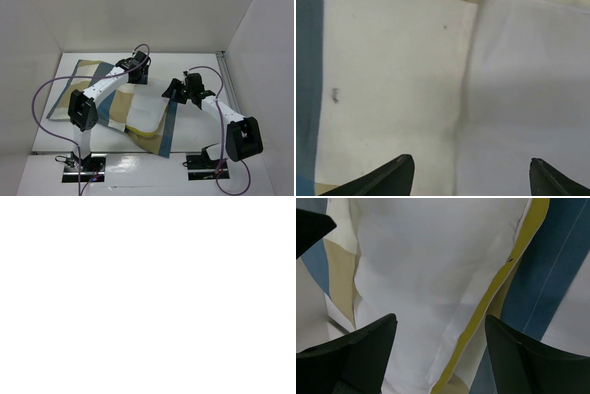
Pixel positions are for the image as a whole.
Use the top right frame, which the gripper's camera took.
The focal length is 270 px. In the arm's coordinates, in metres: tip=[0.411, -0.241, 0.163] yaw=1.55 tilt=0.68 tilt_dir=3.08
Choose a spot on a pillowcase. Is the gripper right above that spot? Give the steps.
Pillowcase: at (391, 80)
Going straight down, the gripper lands at: (470, 139)
Offset right in the picture ≈ -0.056 m
Offset up in the picture ≈ 0.042 m
Picture right, in the arm's axes = (cos(yaw), sin(yaw)) = (cos(1.55), sin(1.55)) = (0.021, 1.000)
Picture up, in the arm's axes = (-sin(yaw), cos(yaw)) = (-1.000, 0.021)
Move = offset right × picture right + offset up × picture up = -0.056 × (0.021, 1.000) + 0.042 × (-1.000, 0.021) = (-0.043, -0.055) m
Goal = tip + move = (0.411, -0.241) + (-0.043, -0.055) = (0.368, -0.296) m
Length of the move = √((-0.043)² + (-0.055)²) = 0.070 m
Lined up (within 0.02 m)? 0.070 ≥ 0.02, so no
